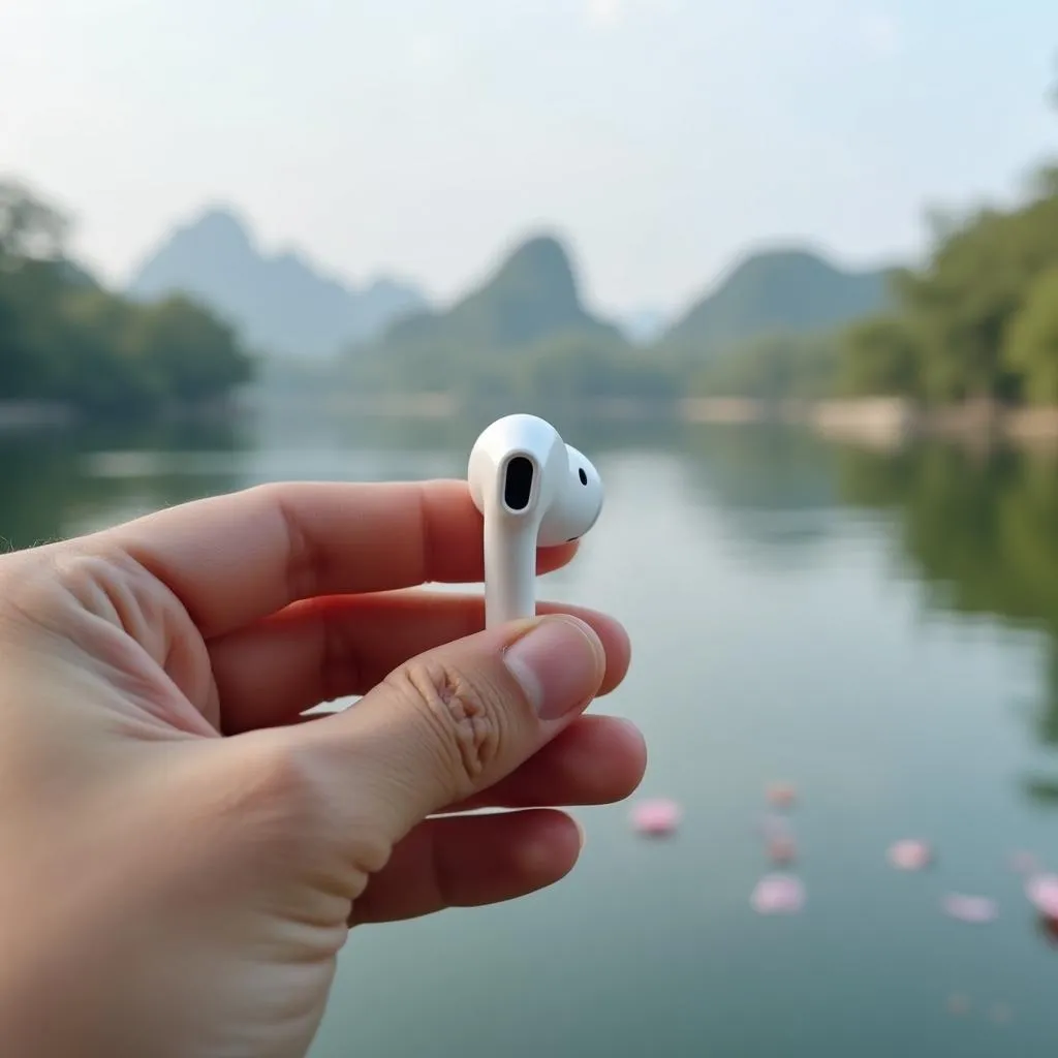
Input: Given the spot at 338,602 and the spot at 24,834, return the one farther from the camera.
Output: the spot at 338,602
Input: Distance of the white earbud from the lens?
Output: 22.3 centimetres
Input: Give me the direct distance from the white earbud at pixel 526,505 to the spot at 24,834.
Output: 7.6 centimetres
